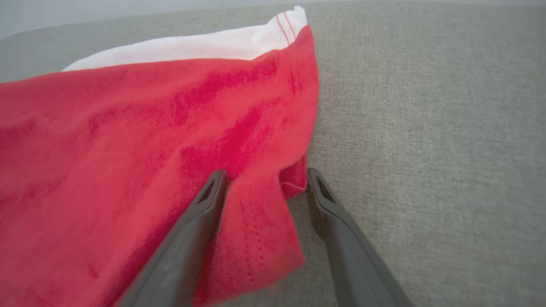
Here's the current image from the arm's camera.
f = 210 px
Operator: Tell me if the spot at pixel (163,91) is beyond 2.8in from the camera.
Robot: Yes.
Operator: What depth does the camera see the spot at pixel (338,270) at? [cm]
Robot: 7.2cm.
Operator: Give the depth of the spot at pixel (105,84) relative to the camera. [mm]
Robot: 140mm.
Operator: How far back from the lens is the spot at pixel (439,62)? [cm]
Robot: 12.9cm.
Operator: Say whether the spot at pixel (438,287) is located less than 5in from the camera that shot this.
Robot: Yes.
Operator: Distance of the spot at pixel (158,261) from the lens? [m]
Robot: 0.062m.
